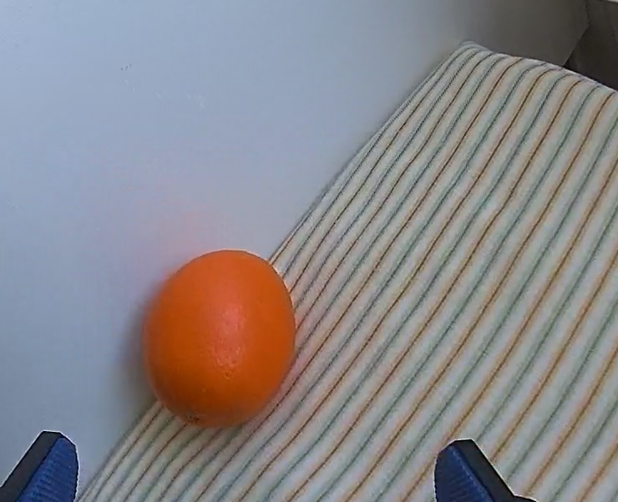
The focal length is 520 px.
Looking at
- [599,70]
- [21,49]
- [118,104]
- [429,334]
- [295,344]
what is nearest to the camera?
[21,49]

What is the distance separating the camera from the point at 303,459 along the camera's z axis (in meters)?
0.191

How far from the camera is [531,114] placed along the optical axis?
0.706 ft

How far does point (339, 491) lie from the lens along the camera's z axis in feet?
0.581

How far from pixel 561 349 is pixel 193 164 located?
156 mm

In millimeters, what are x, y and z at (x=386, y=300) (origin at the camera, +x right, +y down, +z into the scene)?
(32, 20, 208)

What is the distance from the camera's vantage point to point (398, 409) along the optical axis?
183 millimetres

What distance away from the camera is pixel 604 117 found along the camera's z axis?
0.638 feet

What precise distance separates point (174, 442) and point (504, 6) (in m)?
0.314

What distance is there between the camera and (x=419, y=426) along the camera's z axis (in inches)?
6.92

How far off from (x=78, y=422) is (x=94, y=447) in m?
0.022

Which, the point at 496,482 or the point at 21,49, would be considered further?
the point at 21,49

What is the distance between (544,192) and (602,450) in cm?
10.3

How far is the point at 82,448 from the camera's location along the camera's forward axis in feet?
0.735

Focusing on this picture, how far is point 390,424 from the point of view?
181 millimetres

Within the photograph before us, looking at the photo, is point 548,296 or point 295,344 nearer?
point 548,296

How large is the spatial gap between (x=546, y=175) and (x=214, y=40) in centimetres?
14.3

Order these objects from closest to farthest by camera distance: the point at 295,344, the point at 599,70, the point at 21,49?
the point at 21,49 → the point at 295,344 → the point at 599,70

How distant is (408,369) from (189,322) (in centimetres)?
8.4

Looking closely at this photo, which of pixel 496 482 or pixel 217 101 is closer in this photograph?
pixel 496 482

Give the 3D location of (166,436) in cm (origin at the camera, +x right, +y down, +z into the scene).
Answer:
(-6.7, 8.8, 22.8)

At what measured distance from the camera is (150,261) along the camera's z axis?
208mm

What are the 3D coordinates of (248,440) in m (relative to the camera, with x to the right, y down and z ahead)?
(-0.025, 0.080, 0.207)
